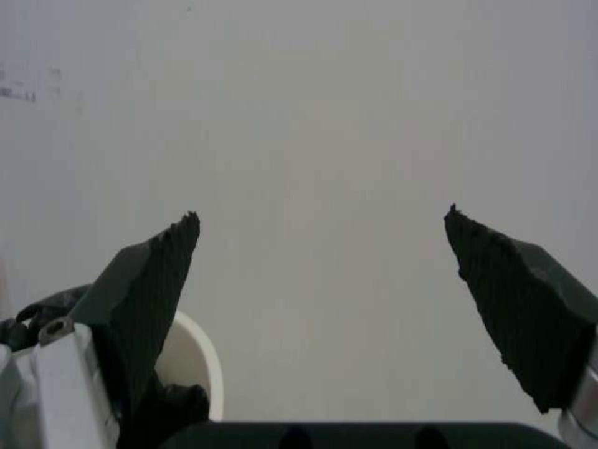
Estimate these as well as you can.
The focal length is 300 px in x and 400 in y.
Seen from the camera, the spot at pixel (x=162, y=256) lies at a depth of 9 centimetres.
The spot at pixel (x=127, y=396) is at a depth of 7 centimetres.
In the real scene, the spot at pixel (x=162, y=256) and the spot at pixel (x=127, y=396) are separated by 3 centimetres, point to point.
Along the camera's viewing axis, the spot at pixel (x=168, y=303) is 9 centimetres out.
